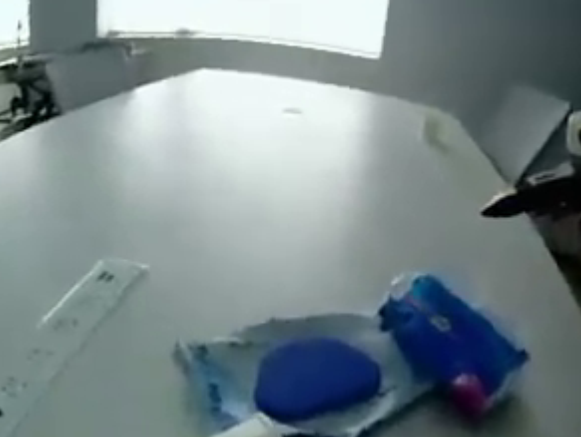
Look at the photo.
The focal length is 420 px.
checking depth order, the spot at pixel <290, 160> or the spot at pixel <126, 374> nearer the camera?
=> the spot at pixel <126, 374>
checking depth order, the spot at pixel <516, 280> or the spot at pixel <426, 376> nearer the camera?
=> the spot at pixel <426, 376>
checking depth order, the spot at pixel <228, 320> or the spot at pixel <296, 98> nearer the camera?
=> the spot at pixel <228, 320>
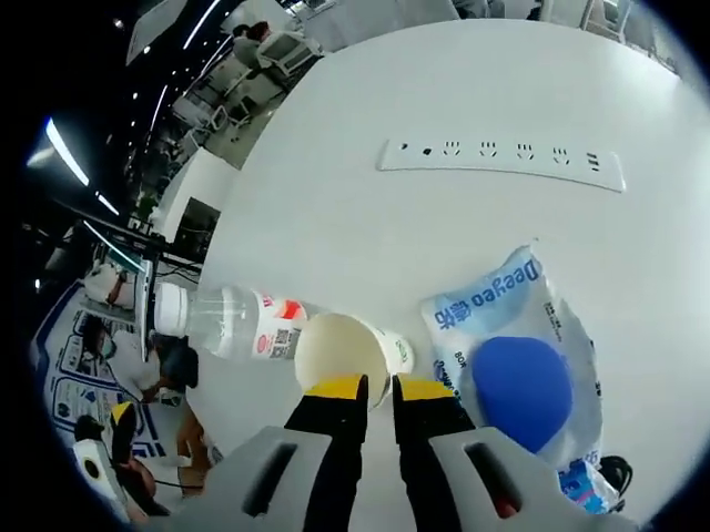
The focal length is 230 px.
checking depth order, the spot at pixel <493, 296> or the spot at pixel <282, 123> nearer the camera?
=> the spot at pixel <493, 296>
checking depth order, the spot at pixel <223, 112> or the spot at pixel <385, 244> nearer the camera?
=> the spot at pixel <385, 244>
